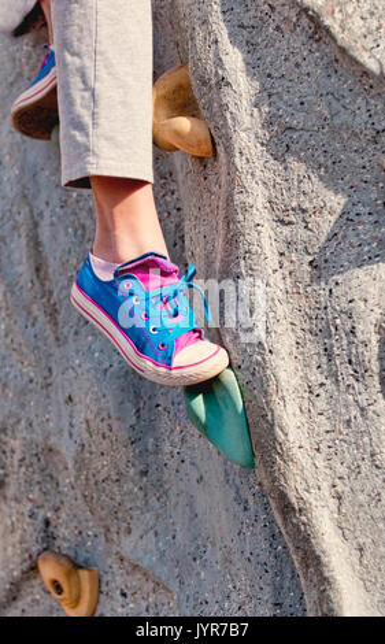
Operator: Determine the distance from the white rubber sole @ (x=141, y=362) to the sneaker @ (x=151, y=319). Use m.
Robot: ~0.053 meters
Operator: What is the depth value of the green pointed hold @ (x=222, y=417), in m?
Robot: ~1.712 meters
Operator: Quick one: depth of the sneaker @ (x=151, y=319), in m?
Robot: ~1.659 meters
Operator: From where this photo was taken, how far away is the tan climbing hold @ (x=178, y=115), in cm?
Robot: ~181.0 centimeters
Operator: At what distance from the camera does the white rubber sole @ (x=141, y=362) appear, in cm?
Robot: ~166.4 centimeters
